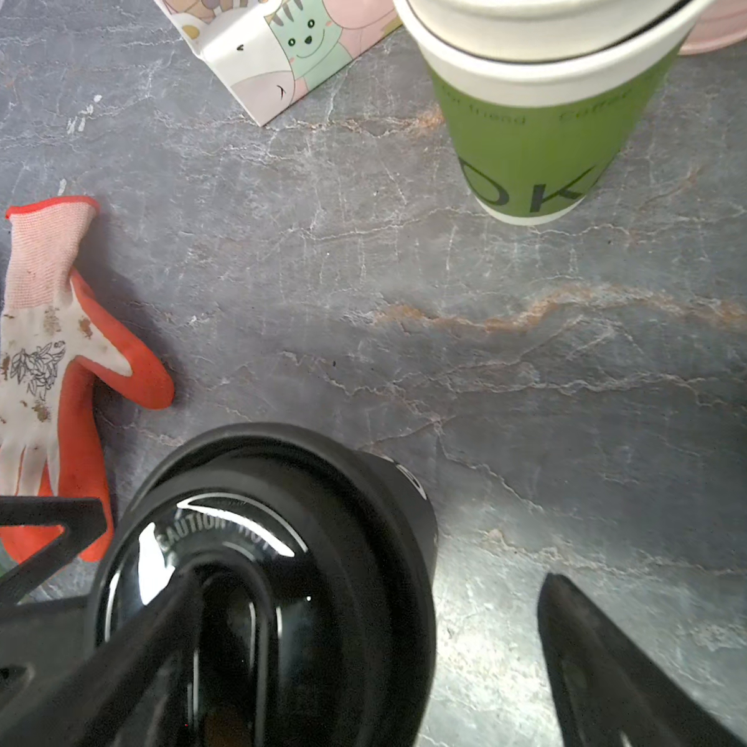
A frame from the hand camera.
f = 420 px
**Question:** Is the glove still farther away than 200 millimeters along the line the tool tip is pointing?
A) Yes
B) No
**Answer:** B

**Question:** Figure out whether the glove lies left or right of the hand.
A) left
B) right
**Answer:** A

